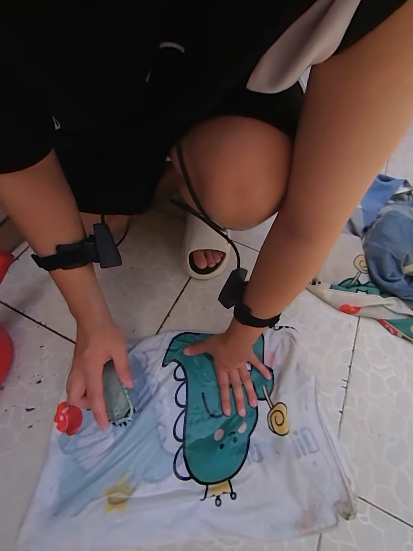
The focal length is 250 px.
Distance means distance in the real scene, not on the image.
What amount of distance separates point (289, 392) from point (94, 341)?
0.37m

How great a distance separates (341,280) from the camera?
24.03 inches

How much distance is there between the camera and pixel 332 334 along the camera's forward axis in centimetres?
56.1

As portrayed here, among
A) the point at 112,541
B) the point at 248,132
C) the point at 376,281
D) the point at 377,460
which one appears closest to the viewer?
the point at 248,132

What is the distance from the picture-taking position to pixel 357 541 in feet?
1.31

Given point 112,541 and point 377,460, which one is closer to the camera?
point 112,541

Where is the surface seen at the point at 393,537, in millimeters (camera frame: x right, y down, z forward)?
(299, 418, 403)

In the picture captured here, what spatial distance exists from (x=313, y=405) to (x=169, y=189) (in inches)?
24.50

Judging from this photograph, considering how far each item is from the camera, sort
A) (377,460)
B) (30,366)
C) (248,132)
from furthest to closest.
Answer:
(30,366), (377,460), (248,132)

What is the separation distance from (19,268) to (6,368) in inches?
9.33

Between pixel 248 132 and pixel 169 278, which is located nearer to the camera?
pixel 248 132

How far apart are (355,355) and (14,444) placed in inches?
26.42

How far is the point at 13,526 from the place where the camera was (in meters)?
0.39

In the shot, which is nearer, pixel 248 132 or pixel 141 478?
pixel 248 132

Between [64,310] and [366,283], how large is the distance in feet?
2.29

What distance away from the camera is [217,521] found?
40.7cm

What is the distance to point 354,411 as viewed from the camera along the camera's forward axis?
49.4cm

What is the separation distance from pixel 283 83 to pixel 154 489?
0.56m

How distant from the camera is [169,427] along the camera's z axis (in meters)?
0.46

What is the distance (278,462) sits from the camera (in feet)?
1.43

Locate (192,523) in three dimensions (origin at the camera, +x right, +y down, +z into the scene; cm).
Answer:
(-2.1, 39.3, 40.4)

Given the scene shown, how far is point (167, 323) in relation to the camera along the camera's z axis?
0.56 meters

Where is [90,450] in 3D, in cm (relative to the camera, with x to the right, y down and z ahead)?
(-20.1, 30.2, 44.1)
